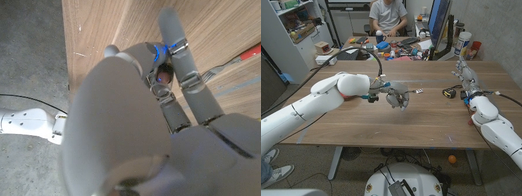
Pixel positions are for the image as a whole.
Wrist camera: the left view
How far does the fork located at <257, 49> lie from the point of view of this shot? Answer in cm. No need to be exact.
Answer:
Approximately 24 cm.
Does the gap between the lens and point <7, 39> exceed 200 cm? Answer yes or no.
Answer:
No.
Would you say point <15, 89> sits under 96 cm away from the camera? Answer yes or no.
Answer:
Yes.
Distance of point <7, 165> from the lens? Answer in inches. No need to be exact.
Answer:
Approximately 24 in.
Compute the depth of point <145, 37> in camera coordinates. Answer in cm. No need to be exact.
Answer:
Approximately 28 cm.
